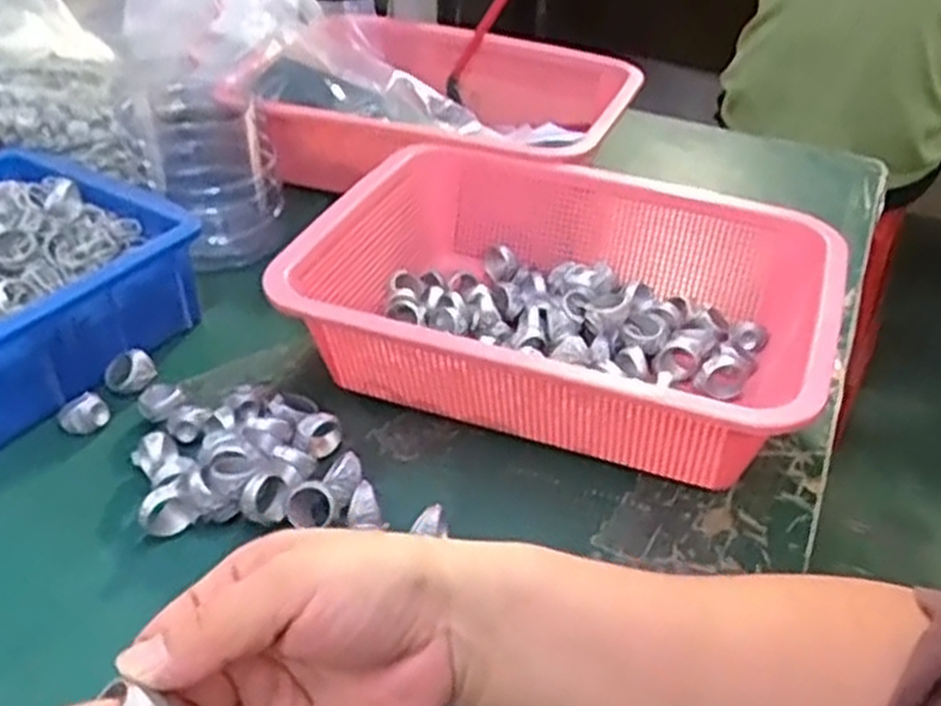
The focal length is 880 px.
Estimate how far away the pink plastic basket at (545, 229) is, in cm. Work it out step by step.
Edge pixels: (273, 258), (832, 385)
Real span ≈ 35.1 cm
Apparent span = √((832 - 273)² + (385 - 258)²) = 573 px
Distance from the camera = focal length · real span / apparent span = 880 · 35.1 / 573 = 53.9 cm
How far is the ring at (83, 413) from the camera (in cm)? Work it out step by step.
Edge pixels: (61, 429), (106, 402)
Real span ≈ 2.9 cm
Apparent span = √((106 - 61)² + (429 - 402)²) = 52 px
Distance from the camera = focal length · real span / apparent span = 880 · 2.9 / 52 = 49.1 cm
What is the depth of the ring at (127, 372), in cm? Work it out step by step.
Edge pixels: (103, 374), (157, 374)
Real span ≈ 3.1 cm
Apparent span = 157 - 103 = 54 px
Distance from the camera = focal length · real span / apparent span = 880 · 3.1 / 54 = 50.5 cm
